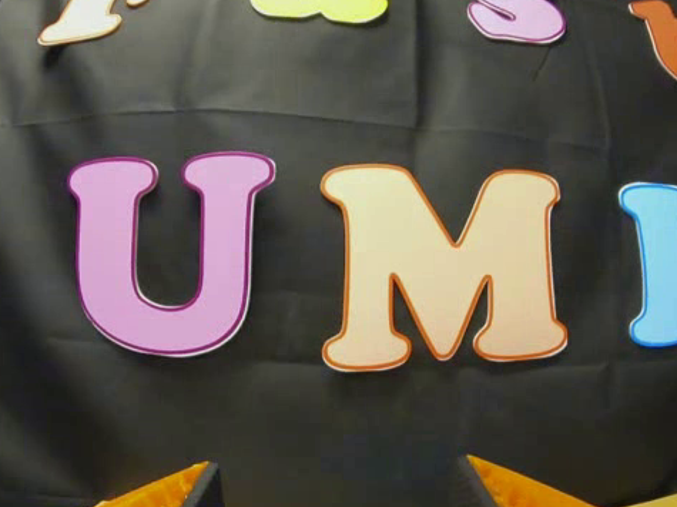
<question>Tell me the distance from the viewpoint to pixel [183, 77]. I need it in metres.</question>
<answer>0.642 metres from the camera.</answer>
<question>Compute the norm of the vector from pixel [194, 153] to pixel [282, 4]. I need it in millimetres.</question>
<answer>It's about 359 millimetres.</answer>
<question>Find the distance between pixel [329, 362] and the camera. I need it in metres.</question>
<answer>0.561 metres or so.</answer>
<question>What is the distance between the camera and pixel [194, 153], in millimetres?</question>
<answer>That's 607 millimetres.</answer>
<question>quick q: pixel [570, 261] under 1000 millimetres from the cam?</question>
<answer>Yes.</answer>
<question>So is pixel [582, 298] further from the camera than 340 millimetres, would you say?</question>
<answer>Yes.</answer>
